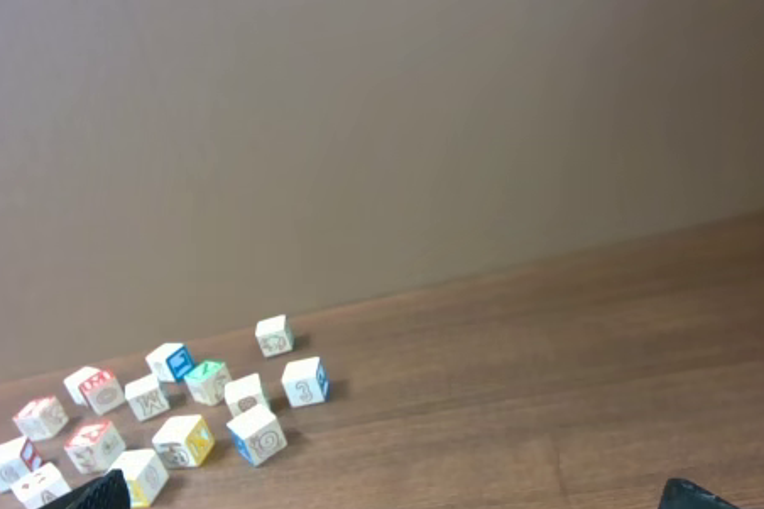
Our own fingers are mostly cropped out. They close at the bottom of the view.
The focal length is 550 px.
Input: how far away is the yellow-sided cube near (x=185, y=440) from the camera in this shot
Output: About 418 millimeters from the camera.
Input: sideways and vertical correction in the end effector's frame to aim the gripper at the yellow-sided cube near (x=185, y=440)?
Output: You'd move 160 millimeters left and 198 millimeters down.
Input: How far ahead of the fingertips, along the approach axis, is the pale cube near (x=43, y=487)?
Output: 236 millimeters forward.
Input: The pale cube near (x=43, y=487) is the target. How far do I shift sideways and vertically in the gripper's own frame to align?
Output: Shift 260 millimeters left and 220 millimeters down.
